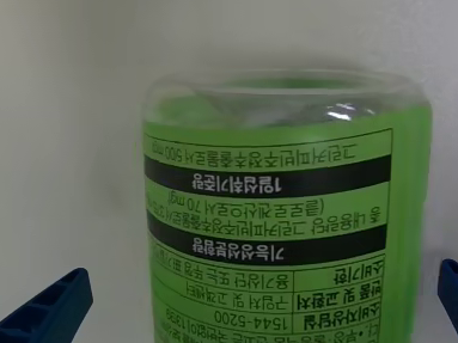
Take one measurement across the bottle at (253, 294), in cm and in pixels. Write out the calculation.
Actual size ≈ 5.6 cm
Opposite edges: (152, 294), (415, 294)
Apparent size = 415 − 152 = 263 px
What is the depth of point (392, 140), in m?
0.08
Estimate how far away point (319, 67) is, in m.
0.14
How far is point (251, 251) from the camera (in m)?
0.08
